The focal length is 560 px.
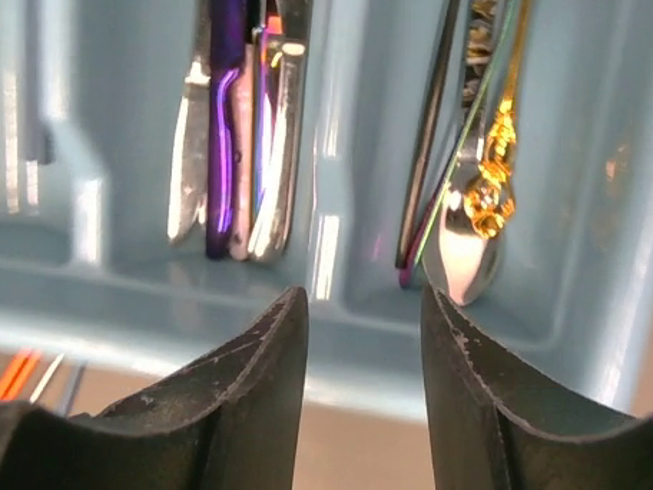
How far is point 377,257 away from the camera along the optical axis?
301 mm

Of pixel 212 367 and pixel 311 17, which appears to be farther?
pixel 311 17

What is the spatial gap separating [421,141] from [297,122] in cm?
6.6

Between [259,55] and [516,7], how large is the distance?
0.131 meters

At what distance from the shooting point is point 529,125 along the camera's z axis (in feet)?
0.914

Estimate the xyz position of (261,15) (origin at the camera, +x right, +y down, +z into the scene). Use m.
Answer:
(-0.033, -0.117, 0.285)

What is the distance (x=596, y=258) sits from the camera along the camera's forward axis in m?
0.230

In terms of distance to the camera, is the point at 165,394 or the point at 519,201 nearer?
the point at 165,394

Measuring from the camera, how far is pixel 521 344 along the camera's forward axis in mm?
267

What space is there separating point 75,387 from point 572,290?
311 mm

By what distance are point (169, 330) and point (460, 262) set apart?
14.6 centimetres

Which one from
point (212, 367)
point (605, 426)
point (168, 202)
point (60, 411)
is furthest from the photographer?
point (60, 411)

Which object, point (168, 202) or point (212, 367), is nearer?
point (212, 367)

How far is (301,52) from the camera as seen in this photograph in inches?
11.23

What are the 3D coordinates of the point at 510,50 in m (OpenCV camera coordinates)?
(0.092, -0.097, 0.269)

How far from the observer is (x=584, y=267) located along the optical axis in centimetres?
24.0

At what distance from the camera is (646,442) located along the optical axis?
3.4 cm

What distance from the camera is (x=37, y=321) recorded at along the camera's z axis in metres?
0.266

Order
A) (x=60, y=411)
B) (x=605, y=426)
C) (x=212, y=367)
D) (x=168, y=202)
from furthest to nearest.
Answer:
(x=60, y=411) → (x=168, y=202) → (x=212, y=367) → (x=605, y=426)

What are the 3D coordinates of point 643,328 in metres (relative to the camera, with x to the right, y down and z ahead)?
(0.129, 0.034, 0.218)

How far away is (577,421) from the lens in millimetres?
65

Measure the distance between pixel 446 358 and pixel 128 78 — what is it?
235 millimetres

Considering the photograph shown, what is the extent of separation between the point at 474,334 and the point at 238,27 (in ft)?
0.765
